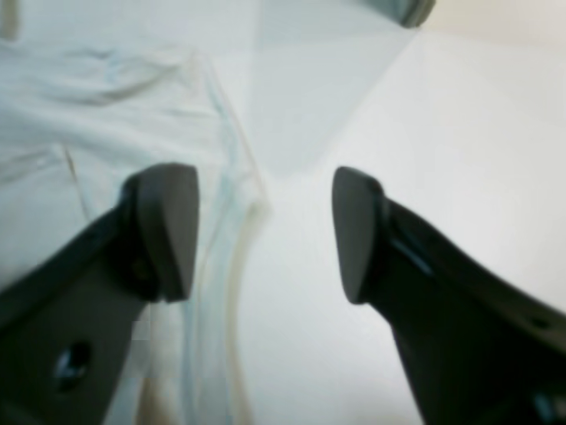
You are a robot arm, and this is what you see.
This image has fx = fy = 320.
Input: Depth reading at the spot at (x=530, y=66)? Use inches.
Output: 14.8
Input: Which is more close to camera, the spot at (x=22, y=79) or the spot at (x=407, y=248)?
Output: spot at (x=407, y=248)
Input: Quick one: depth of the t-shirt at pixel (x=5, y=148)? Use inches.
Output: 9.5
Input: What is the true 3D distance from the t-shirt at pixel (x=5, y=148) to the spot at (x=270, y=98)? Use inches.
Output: 8.9
